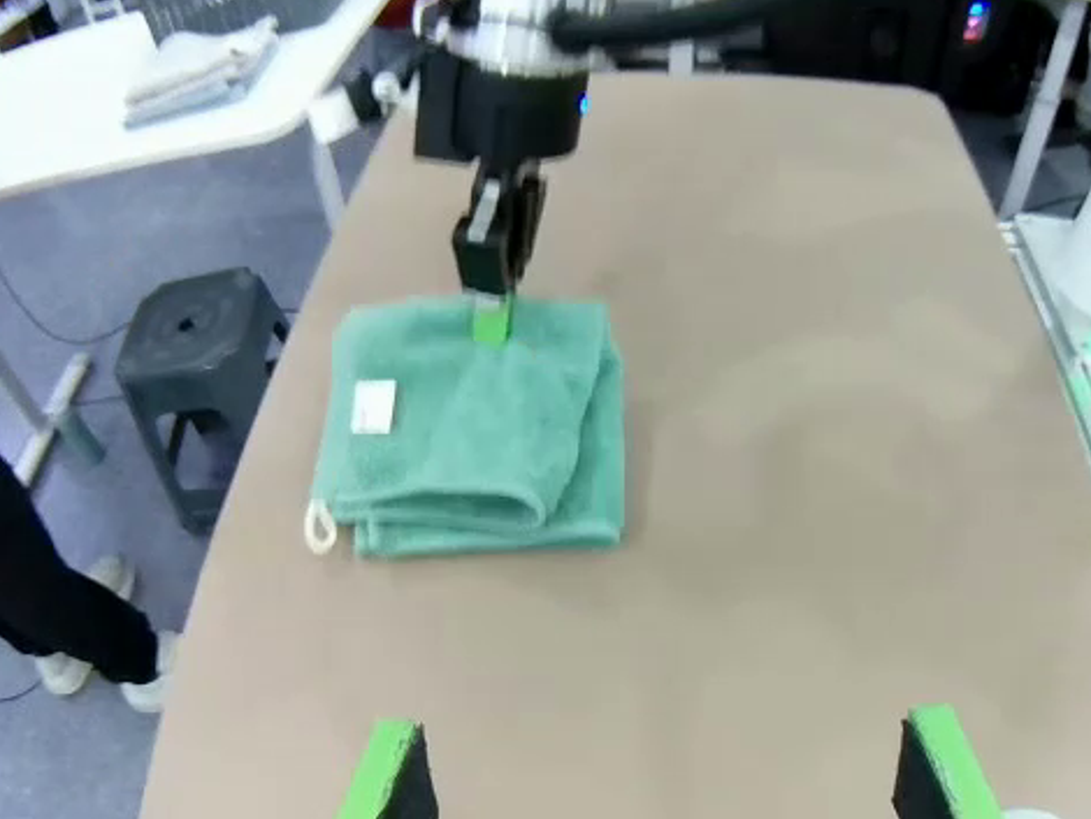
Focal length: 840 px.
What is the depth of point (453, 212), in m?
0.702
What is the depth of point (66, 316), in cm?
194.6
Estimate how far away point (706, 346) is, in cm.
60.6
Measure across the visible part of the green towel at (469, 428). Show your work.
Real size: about 19.1 cm
Edges: (326, 428), (620, 428)
Apparent size = 620 - 326 = 294 px
